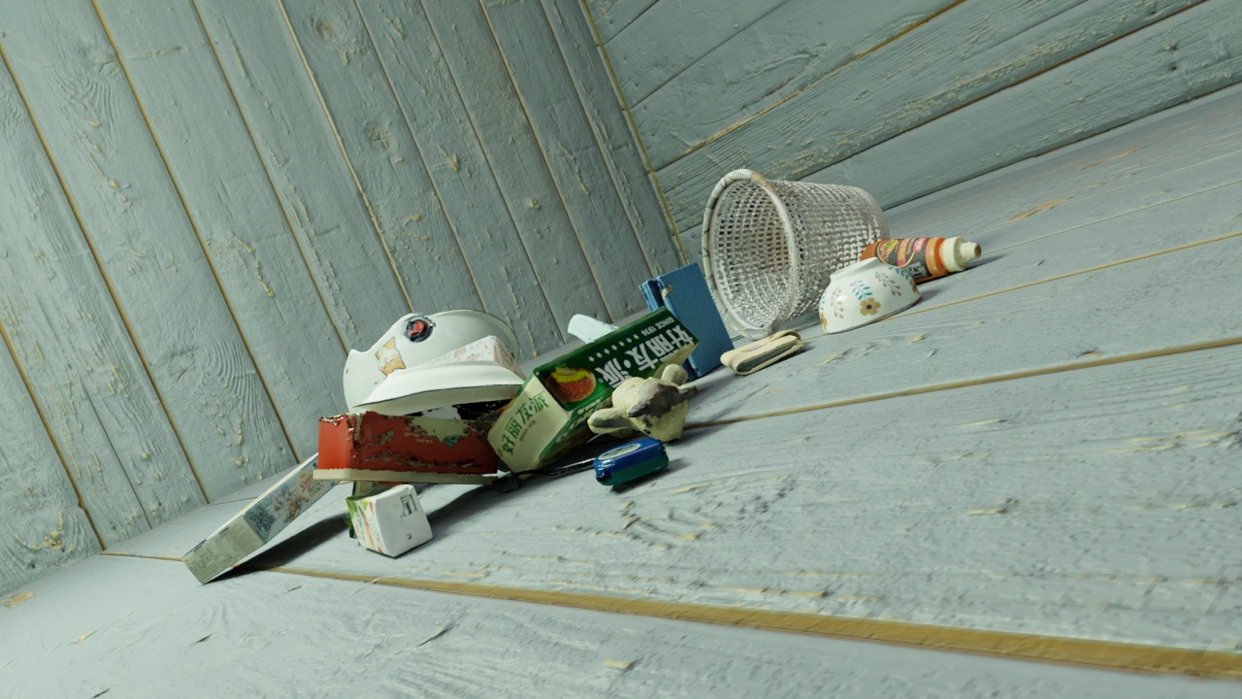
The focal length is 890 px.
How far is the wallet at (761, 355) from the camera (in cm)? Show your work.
Opposite edges: (723, 365), (800, 336)
Actual size ≈ 9.4 cm
Apparent size = √((800 - 723)² + (365 - 336)²) = 82 px
Depth = focal length × actual size / apparent size = 890 × 9.4 / 82 = 102.0 cm
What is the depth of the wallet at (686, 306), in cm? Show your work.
Opposite edges: (666, 272), (710, 372)
Actual size ≈ 13.5 cm
Apparent size = √((710 - 666)² + (372 - 272)²) = 109 px
Depth = focal length × actual size / apparent size = 890 × 13.5 / 109 = 110.2 cm
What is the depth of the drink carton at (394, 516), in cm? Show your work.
Opposite edges: (351, 536), (427, 518)
Actual size ≈ 7.2 cm
Apparent size = √((427 - 351)² + (536 - 518)²) = 78 px
Depth = focal length × actual size / apparent size = 890 × 7.2 / 78 = 82.2 cm
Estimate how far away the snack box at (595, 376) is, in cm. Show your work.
Opposite edges: (498, 457), (672, 313)
Actual size ≈ 23.5 cm
Apparent size = √((672 - 498)² + (457 - 313)²) = 226 px
Depth = focal length × actual size / apparent size = 890 × 23.5 / 226 = 92.5 cm
